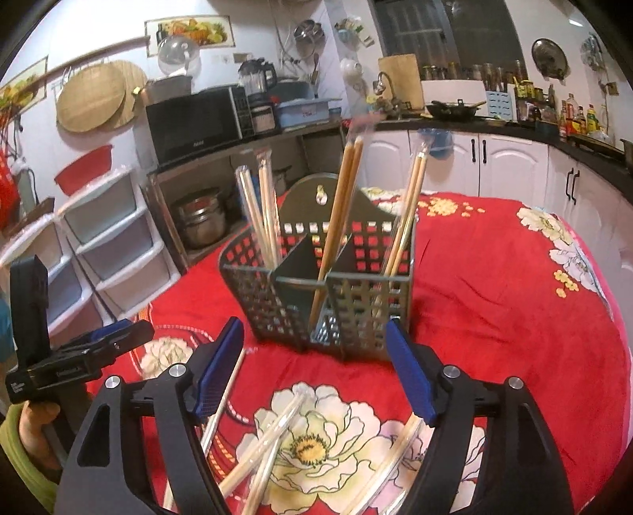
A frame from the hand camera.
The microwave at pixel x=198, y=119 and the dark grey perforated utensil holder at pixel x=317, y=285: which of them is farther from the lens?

the microwave

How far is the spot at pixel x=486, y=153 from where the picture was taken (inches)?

36.1 inches

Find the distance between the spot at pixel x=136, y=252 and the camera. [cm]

74.3 centimeters

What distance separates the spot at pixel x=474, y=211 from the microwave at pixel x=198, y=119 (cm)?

97.0 centimeters

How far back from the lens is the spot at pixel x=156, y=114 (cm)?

62.1 centimeters

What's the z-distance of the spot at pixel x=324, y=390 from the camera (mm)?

201 millimeters

